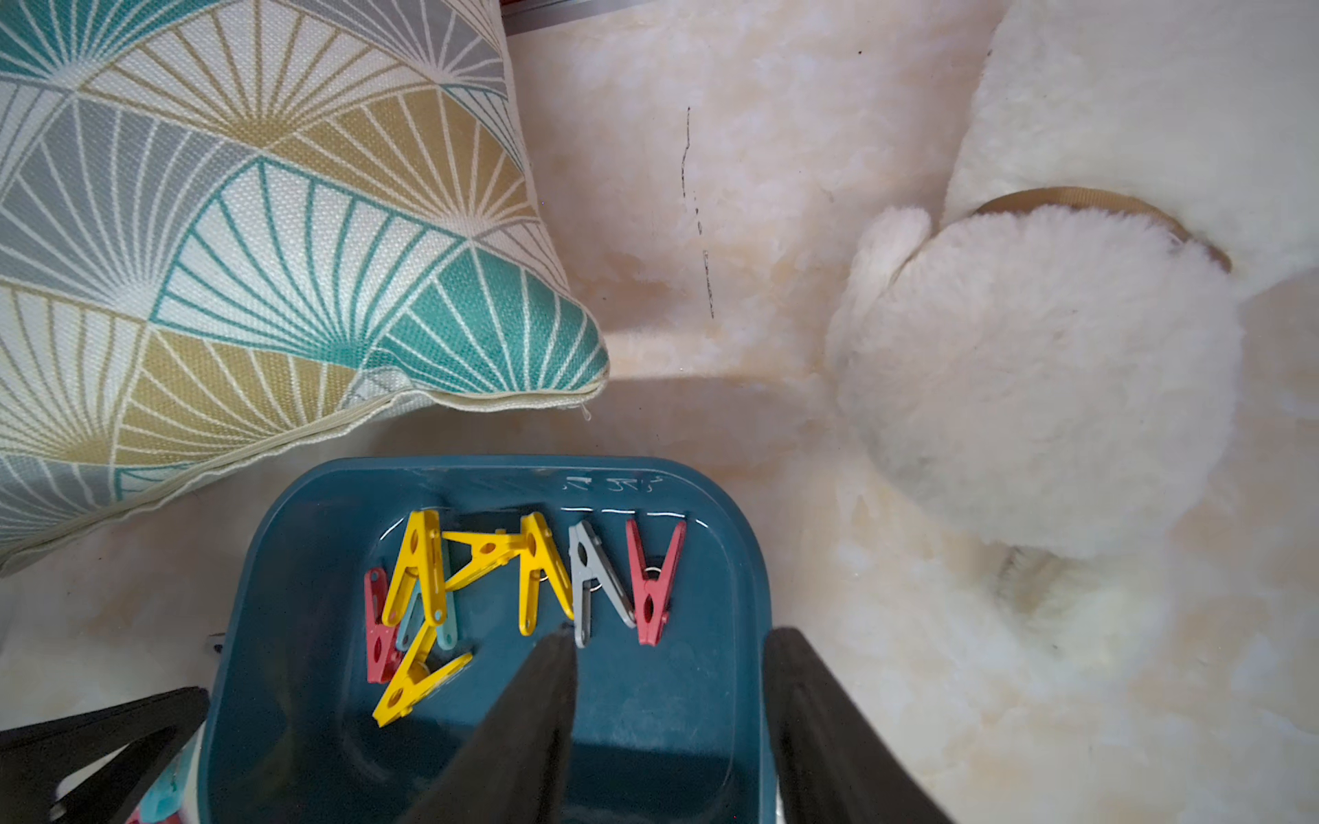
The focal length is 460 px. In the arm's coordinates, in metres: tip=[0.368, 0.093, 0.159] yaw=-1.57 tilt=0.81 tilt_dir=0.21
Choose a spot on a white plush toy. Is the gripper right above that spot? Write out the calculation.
White plush toy: pixel (1032, 345)
Going straight down, the gripper lands at: (727, 615)
Offset right in the picture ≈ 0.102 m
Offset up in the picture ≈ 0.080 m
Picture right, in the arm's axes = (cos(yaw), sin(yaw)) = (cos(-1.57), sin(-1.57)) = (0.001, -1.000)
Picture up, in the arm's axes = (-sin(yaw), cos(yaw)) = (1.000, 0.001)
Move = offset right × picture right + offset up × picture up = 0.102 × (0.001, -1.000) + 0.080 × (1.000, 0.001) = (0.080, -0.102) m
Goal = tip + move = (0.368, 0.093) + (0.080, -0.102) = (0.448, -0.009) m
Length of the move = √(0.080² + (-0.102)²) = 0.130 m
Lined up (within 0.02 m)? 0.130 ≥ 0.02, so no
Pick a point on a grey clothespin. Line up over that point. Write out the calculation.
Grey clothespin: pixel (593, 568)
Going straight down, the gripper lands at: (727, 615)
Offset right in the picture ≈ -0.068 m
Offset up in the picture ≈ 0.020 m
Picture right, in the arm's axes = (cos(yaw), sin(yaw)) = (cos(-1.57), sin(-1.57)) = (0.001, -1.000)
Picture up, in the arm's axes = (-sin(yaw), cos(yaw)) = (1.000, 0.001)
Move = offset right × picture right + offset up × picture up = -0.068 × (0.001, -1.000) + 0.020 × (1.000, 0.001) = (0.020, 0.068) m
Goal = tip + move = (0.368, 0.093) + (0.020, 0.068) = (0.388, 0.161) m
Length of the move = √(0.020² + 0.068²) = 0.071 m
Lined up to begin with (within 0.02 m)? 0.071 ≥ 0.02, so no
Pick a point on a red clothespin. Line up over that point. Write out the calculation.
Red clothespin: pixel (382, 656)
Going straight down, the gripper lands at: (727, 615)
Offset right in the picture ≈ -0.187 m
Offset up in the picture ≈ -0.024 m
Picture right, in the arm's axes = (cos(yaw), sin(yaw)) = (cos(-1.57), sin(-1.57)) = (0.001, -1.000)
Picture up, in the arm's axes = (-sin(yaw), cos(yaw)) = (1.000, 0.001)
Move = offset right × picture right + offset up × picture up = -0.187 × (0.001, -1.000) + (-0.024) × (1.000, 0.001) = (-0.024, 0.187) m
Goal = tip + move = (0.368, 0.093) + (-0.024, 0.187) = (0.344, 0.280) m
Length of the move = √((-0.024)² + 0.187²) = 0.189 m
Lined up to begin with (within 0.02 m)? 0.189 ≥ 0.02, so no
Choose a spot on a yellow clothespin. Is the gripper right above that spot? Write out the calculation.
Yellow clothespin: pixel (414, 682)
Going straight down, the gripper lands at: (727, 615)
Offset right in the picture ≈ -0.166 m
Offset up in the picture ≈ -0.035 m
Picture right, in the arm's axes = (cos(yaw), sin(yaw)) = (cos(-1.57), sin(-1.57)) = (0.001, -1.000)
Picture up, in the arm's axes = (-sin(yaw), cos(yaw)) = (1.000, 0.001)
Move = offset right × picture right + offset up × picture up = -0.166 × (0.001, -1.000) + (-0.035) × (1.000, 0.001) = (-0.035, 0.166) m
Goal = tip + move = (0.368, 0.093) + (-0.035, 0.166) = (0.333, 0.259) m
Length of the move = √((-0.035)² + 0.166²) = 0.170 m
Lined up (within 0.02 m)? 0.170 ≥ 0.02, so no
